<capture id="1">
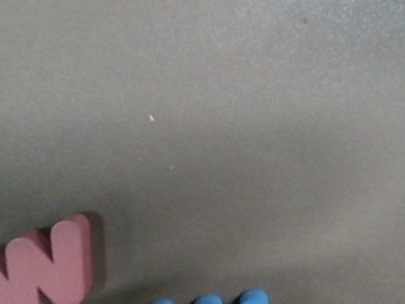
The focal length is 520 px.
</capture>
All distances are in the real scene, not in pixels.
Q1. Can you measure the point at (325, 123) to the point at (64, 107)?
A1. 73 millimeters

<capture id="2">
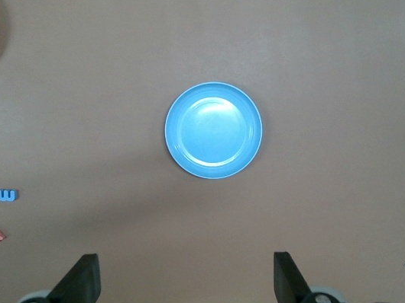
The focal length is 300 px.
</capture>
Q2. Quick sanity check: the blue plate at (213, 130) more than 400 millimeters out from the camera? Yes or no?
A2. yes

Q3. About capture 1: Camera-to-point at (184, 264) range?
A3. 153 millimeters

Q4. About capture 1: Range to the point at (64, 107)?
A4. 150 millimeters

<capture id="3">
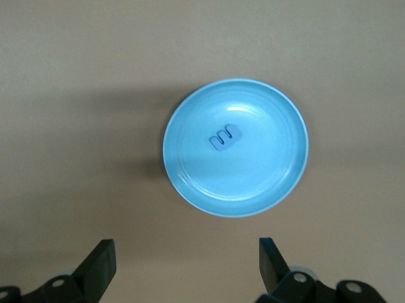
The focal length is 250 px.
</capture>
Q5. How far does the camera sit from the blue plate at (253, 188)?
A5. 364 millimeters

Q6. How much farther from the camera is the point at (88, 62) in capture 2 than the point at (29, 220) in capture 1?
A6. 438 millimeters

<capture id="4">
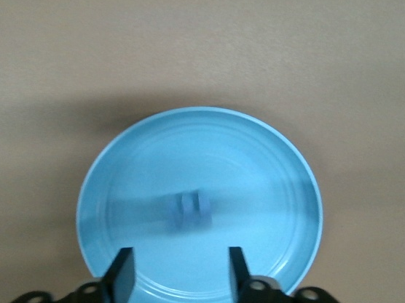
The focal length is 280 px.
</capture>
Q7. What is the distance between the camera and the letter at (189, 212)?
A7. 237 millimeters

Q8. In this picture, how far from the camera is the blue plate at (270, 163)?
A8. 231 millimeters

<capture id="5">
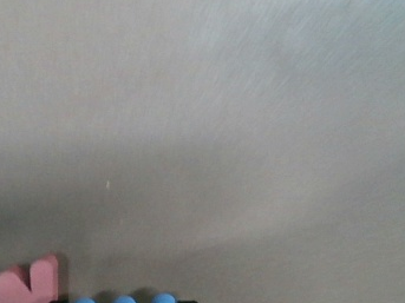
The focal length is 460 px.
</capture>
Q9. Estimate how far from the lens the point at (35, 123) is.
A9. 164 millimeters

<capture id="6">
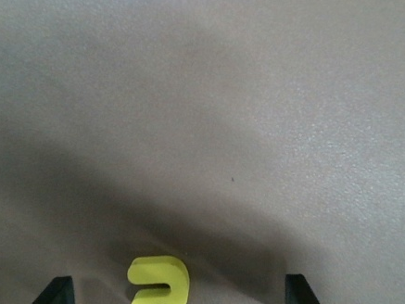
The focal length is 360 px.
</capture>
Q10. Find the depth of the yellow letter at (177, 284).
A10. 146 millimeters

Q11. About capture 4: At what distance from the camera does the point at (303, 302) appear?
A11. 101 millimeters

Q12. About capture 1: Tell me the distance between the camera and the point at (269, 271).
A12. 151 millimeters

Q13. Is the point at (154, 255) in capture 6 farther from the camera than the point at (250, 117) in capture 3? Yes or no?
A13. no

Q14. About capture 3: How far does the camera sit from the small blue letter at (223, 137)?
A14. 339 millimeters

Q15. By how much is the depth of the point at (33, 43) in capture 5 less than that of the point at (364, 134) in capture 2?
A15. 465 millimeters

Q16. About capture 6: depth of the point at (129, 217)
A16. 151 millimeters

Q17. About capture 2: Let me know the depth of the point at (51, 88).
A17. 600 millimeters

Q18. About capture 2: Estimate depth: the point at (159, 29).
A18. 587 millimeters

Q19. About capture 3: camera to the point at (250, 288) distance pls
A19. 432 millimeters

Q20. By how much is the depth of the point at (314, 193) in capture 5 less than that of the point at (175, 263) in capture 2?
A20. 489 millimeters

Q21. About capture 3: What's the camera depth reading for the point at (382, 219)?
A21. 389 millimeters

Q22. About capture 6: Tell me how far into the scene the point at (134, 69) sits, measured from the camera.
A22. 143 millimeters

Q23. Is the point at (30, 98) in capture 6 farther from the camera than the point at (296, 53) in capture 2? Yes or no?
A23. no

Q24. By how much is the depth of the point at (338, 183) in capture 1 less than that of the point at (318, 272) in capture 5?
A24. 33 millimeters

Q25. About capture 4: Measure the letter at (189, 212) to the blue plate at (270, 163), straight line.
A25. 79 millimeters

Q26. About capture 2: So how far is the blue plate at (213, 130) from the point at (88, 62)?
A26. 287 millimeters

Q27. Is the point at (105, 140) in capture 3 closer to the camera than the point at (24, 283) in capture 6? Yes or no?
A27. no

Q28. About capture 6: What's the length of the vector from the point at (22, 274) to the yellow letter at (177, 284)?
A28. 69 millimeters

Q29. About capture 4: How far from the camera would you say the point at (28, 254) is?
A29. 250 millimeters

